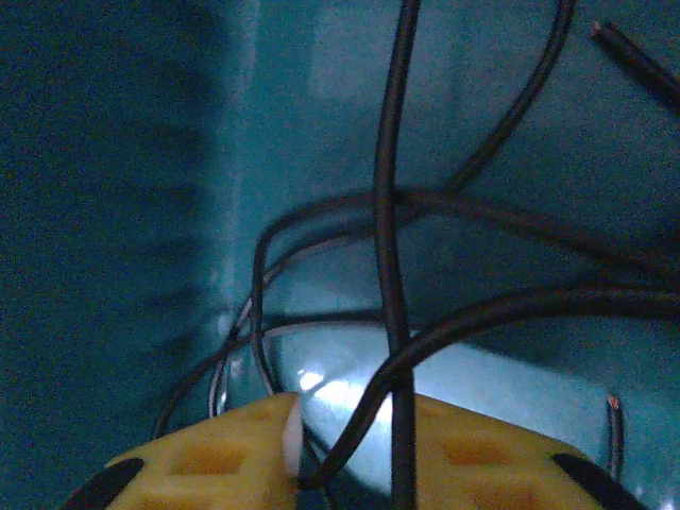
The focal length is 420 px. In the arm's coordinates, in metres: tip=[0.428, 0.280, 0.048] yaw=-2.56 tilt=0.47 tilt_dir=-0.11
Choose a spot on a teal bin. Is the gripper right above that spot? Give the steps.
Teal bin: pixel (168, 124)
Going straight down, the gripper lands at: (382, 365)
Error right in the image ≈ -0.050 m
Error up in the image ≈ 0.068 m
Image right, in the arm's axes = (cos(yaw), sin(yaw)) = (cos(-2.56), sin(-2.56)) = (-0.836, -0.549)
Image up, in the arm's axes = (-sin(yaw), cos(yaw)) = (0.549, -0.836)
Move = error right × image right + error up × image up = -0.050 × (-0.836, -0.549) + 0.068 × (0.549, -0.836) = (0.079, -0.029) m
Target = tip + move = (0.428, 0.280) + (0.079, -0.029) = (0.507, 0.251) m
Length of the move = √(0.079² + (-0.029)²) = 0.084 m
Lined up (within 0.02 m)? 0.084 ≥ 0.02, so no
